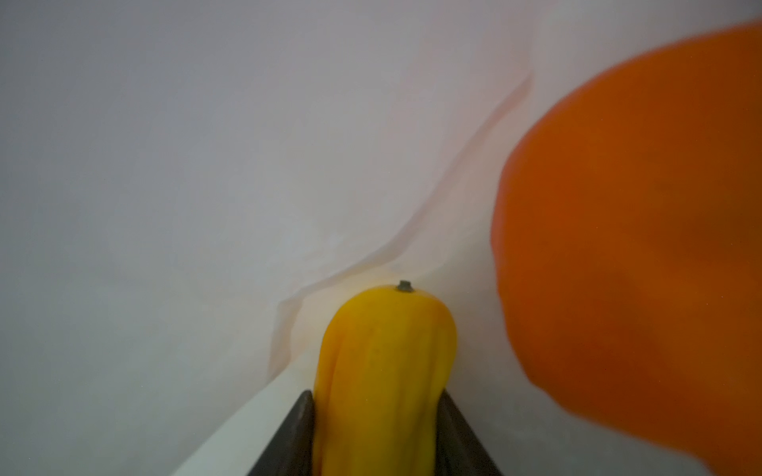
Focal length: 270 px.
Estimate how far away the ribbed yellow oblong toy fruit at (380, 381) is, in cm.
8.4
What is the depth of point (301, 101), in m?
0.175
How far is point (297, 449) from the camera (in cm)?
7.0
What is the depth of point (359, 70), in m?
0.165
